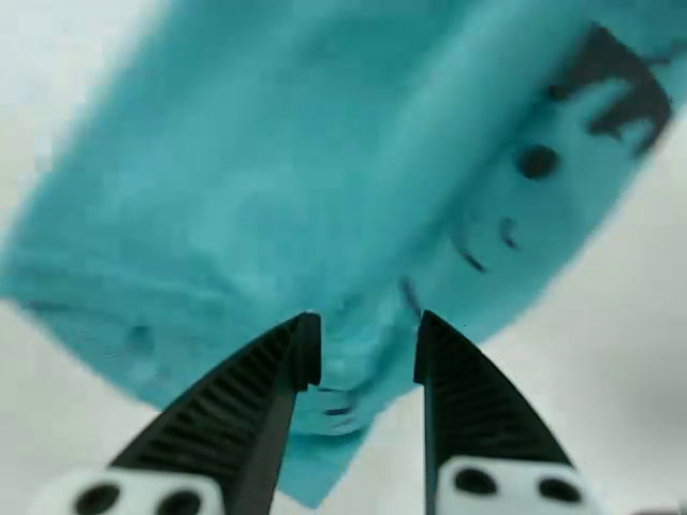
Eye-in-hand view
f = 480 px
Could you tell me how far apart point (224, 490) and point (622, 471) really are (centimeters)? About 22.0 centimeters
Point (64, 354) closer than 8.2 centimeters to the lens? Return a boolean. False
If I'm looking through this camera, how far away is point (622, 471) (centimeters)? About 22.5 centimeters
